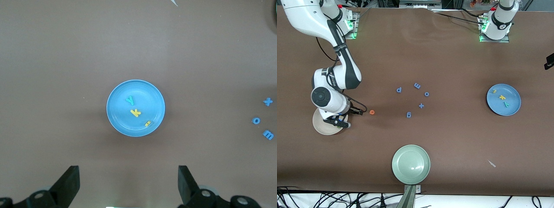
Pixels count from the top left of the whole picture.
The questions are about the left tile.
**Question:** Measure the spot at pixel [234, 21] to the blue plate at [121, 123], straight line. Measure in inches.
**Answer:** 20.0 in

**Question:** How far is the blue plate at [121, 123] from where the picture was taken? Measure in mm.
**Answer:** 591 mm

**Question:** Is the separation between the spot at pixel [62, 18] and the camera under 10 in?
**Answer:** no

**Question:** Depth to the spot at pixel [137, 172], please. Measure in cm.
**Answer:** 63.8 cm

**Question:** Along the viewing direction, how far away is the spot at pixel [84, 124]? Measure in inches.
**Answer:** 23.5 in

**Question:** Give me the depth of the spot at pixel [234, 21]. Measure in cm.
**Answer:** 55.0 cm

